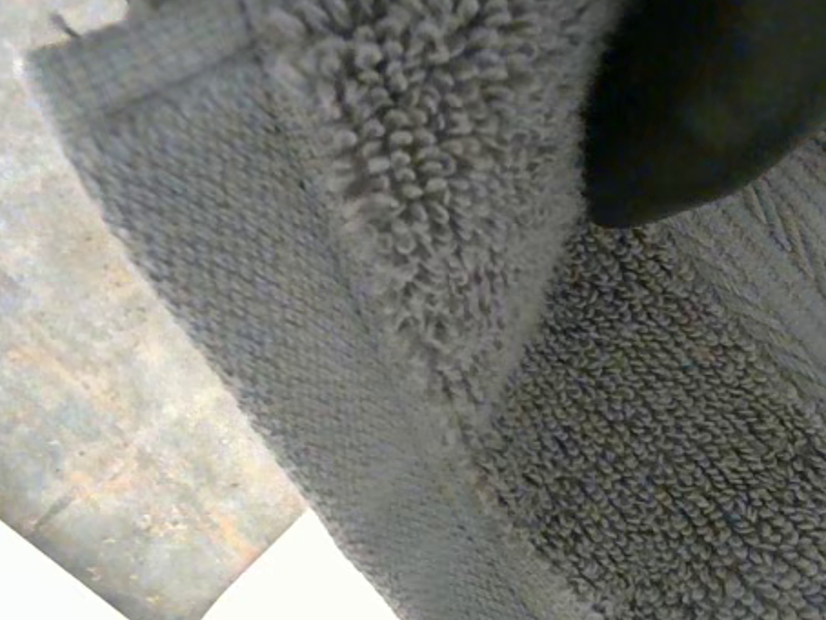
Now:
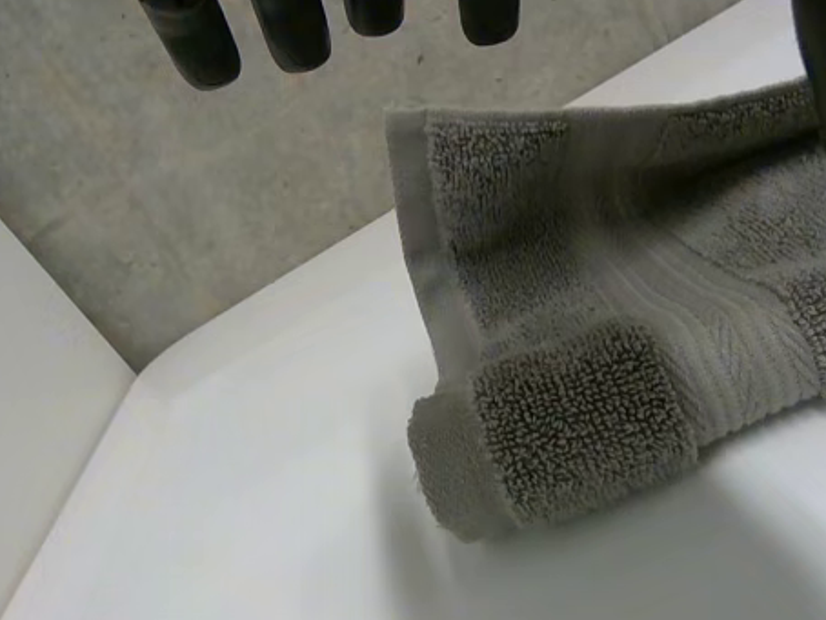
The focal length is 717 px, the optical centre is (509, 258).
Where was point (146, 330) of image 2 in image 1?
[178, 598]
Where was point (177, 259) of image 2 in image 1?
[200, 509]
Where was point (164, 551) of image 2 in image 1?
out of view
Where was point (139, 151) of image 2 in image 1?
[141, 403]
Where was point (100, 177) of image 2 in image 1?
[103, 441]
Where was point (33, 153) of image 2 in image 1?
[25, 433]
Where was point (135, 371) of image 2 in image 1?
out of view
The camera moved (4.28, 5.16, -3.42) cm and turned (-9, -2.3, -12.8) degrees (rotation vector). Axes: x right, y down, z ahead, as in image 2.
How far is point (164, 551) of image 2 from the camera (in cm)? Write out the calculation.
Same point in image 1: out of view, so can't triangulate
Depth by eye ≈ 32.0 cm
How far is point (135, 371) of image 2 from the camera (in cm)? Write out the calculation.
Same point in image 1: out of view, so can't triangulate
Depth by eye ≈ 63.5 cm
